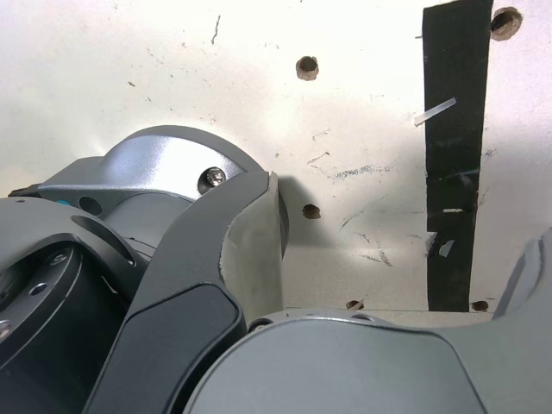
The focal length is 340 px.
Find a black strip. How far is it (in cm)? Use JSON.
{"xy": [457, 28], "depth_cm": 11.1}
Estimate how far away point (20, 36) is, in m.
0.149
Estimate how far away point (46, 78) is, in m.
0.158
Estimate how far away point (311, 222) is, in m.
0.172
